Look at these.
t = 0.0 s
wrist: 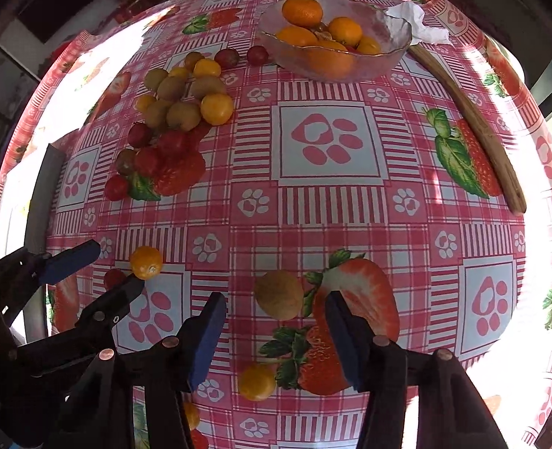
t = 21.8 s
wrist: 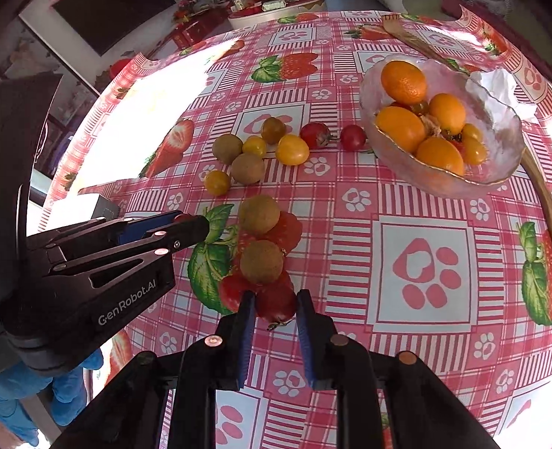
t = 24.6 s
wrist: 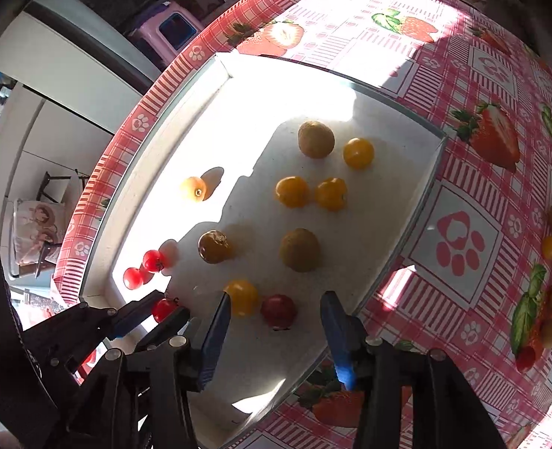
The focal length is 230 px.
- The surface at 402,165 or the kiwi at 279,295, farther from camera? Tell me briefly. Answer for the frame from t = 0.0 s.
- Farther: the surface at 402,165
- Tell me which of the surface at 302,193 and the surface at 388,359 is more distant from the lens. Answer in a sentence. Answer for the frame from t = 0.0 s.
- My answer is the surface at 302,193.
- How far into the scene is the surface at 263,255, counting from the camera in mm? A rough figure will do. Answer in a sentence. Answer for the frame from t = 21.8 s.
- That's 130 millimetres.
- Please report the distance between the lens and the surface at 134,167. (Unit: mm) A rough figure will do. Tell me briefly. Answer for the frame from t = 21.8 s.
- Around 252 millimetres.
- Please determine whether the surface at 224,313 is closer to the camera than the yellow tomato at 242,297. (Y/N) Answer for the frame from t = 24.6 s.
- Y.
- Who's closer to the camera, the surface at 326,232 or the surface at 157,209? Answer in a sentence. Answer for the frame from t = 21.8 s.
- That would be the surface at 326,232.
